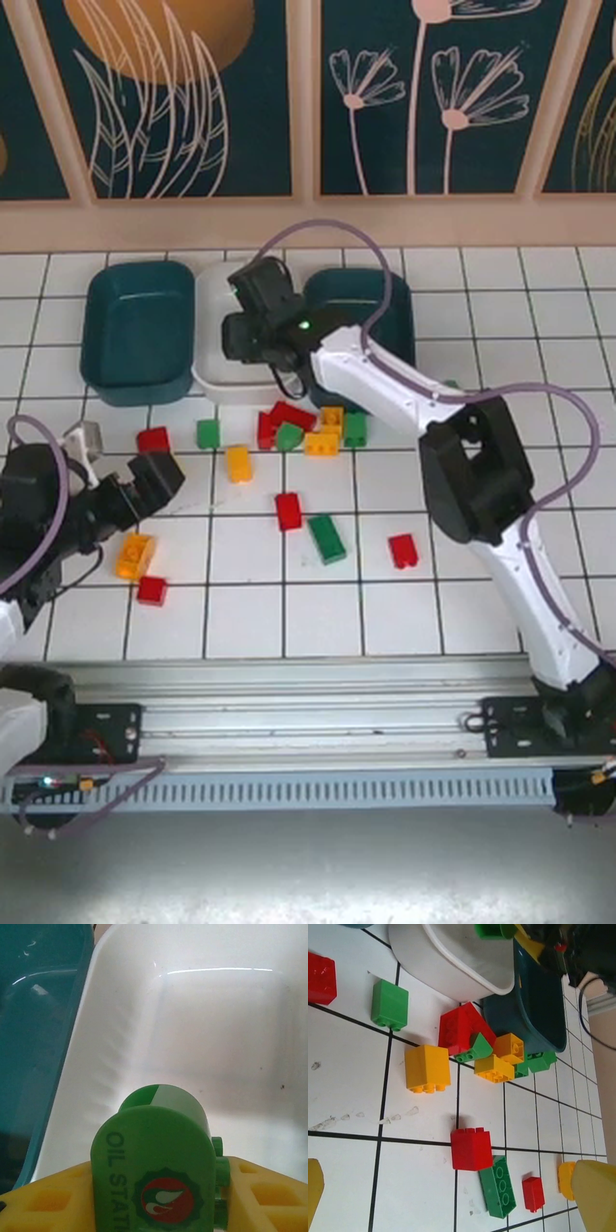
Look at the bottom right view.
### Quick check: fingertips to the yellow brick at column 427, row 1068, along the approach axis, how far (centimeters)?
14.7 cm.

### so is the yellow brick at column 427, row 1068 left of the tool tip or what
Yes.

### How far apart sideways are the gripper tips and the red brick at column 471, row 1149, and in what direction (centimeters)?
2.7 cm right, more or less.

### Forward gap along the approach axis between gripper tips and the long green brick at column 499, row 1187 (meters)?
0.139 m forward.

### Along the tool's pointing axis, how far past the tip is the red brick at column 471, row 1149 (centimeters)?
Close to 13.4 cm.

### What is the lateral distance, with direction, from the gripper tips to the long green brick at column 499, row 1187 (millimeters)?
63 mm right or so.

